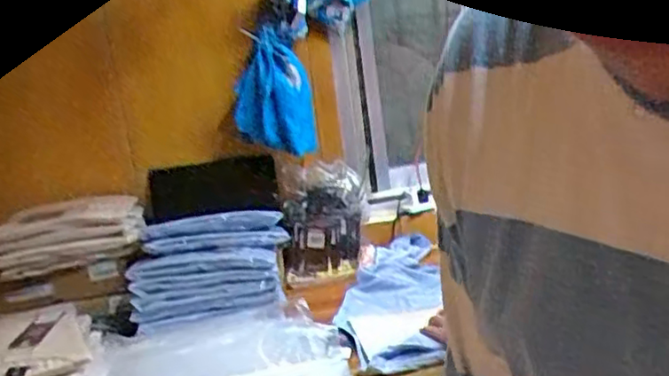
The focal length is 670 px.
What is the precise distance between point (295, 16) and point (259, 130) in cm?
24.2

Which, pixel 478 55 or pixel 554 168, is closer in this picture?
pixel 554 168

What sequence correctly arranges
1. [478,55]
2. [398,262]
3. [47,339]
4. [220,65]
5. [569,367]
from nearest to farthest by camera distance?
[569,367] → [478,55] → [47,339] → [398,262] → [220,65]

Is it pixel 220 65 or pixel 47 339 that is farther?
pixel 220 65

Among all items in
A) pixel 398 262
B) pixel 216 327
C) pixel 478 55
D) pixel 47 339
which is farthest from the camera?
pixel 398 262

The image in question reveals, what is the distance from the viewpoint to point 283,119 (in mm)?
1354

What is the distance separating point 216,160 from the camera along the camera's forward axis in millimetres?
1688

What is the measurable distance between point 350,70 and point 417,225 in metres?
0.385

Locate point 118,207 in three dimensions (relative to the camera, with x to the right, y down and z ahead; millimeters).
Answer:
(-453, 42, 1415)

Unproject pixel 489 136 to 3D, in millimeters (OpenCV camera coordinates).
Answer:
(68, -23, 297)

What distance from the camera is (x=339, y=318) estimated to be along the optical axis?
1186mm

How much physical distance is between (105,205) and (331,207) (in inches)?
18.78

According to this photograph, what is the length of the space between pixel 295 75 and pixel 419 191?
0.430 m

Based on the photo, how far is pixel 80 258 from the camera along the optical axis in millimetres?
1272

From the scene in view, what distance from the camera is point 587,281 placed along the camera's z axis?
0.228m

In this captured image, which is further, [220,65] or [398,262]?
[220,65]

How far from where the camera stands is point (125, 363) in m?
1.021

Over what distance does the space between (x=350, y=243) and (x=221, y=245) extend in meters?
0.300

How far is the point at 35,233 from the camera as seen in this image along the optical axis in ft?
4.168

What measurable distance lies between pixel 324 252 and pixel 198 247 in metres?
0.290

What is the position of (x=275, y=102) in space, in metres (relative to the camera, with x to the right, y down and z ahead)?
(-0.118, -0.172, 1.354)

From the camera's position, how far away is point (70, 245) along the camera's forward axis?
4.184ft

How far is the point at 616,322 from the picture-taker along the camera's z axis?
21.9cm
